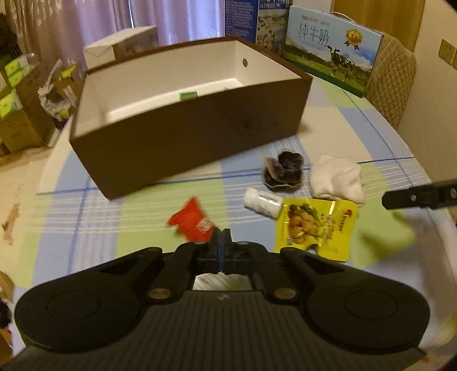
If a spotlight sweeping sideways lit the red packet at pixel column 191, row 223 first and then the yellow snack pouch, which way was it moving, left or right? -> right
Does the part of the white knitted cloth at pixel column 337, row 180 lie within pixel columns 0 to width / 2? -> no
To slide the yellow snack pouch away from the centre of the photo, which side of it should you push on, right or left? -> left
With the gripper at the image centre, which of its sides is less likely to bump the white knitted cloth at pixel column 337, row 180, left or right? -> left
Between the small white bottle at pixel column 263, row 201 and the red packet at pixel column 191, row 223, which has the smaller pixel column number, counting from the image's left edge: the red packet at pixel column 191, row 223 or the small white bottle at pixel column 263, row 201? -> the red packet
